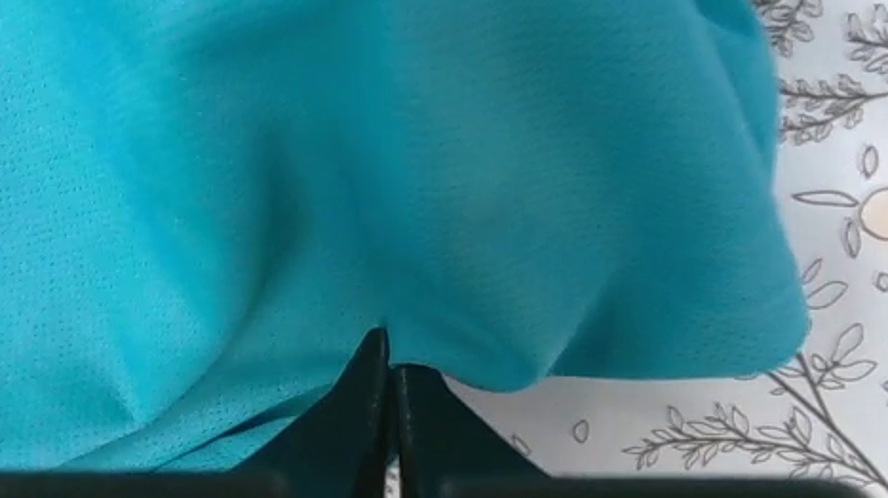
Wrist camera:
The lateral shift required before the jaws line up with the teal cloth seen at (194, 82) is 0.032 m to the left.
The approach depth from the fingertips to the teal cloth is about 0.017 m.
